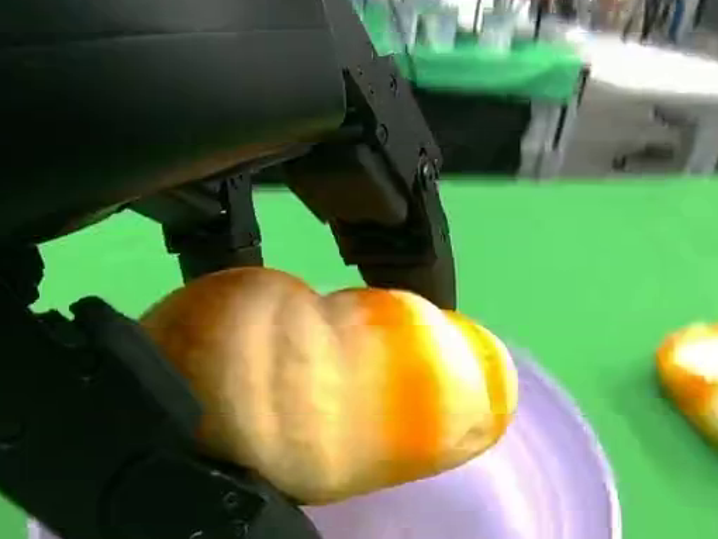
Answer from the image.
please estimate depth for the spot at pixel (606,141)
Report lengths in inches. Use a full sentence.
The camera sees the spot at pixel (606,141) at a depth of 115.2in.
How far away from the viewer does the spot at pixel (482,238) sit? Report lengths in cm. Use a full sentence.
The distance between the lens and the spot at pixel (482,238) is 43.3cm.
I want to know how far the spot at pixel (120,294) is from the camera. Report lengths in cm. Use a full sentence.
The z-distance from the camera to the spot at pixel (120,294) is 32.6cm.
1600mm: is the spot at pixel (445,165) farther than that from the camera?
no
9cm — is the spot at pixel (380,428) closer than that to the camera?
no
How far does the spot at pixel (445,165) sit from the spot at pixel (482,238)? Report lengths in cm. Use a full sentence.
In the real scene, the spot at pixel (482,238) and the spot at pixel (445,165) are separated by 45.0cm, point to point.
